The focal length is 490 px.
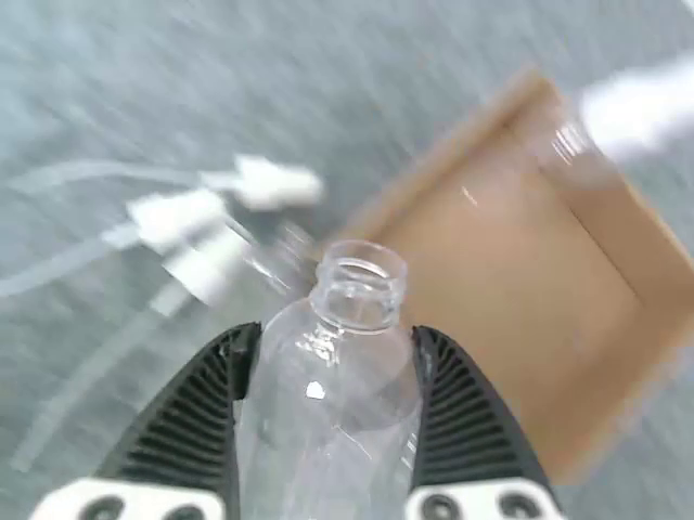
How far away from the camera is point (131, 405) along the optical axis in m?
0.28

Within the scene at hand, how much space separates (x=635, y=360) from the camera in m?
0.33

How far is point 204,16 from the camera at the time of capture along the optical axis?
31.2 centimetres

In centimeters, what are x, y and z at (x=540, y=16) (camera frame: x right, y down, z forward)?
(13.8, -18.3, 36.8)

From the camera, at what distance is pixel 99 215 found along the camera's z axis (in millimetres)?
287

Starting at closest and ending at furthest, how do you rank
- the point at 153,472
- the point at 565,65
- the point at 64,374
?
the point at 153,472
the point at 64,374
the point at 565,65

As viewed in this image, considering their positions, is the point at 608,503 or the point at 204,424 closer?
the point at 204,424

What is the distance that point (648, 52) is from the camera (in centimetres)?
38.7

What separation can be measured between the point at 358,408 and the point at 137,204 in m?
0.22

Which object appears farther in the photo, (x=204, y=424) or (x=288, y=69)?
(x=288, y=69)

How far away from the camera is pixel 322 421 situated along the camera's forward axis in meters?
0.13

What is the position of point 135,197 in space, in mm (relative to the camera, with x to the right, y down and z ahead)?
(-132, -38, 292)

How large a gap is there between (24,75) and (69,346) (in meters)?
0.16

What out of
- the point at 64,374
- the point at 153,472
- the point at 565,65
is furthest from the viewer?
the point at 565,65

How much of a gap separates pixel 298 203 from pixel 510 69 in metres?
0.19

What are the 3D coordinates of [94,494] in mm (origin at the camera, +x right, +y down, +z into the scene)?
(-40, 36, 75)

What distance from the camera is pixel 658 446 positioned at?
335 millimetres

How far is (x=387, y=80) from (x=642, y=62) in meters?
0.21

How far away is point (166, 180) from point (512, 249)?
0.755ft

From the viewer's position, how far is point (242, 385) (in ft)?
0.39

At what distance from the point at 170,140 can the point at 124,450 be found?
25.0 cm

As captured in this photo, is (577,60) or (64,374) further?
(577,60)

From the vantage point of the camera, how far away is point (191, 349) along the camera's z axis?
0.936ft
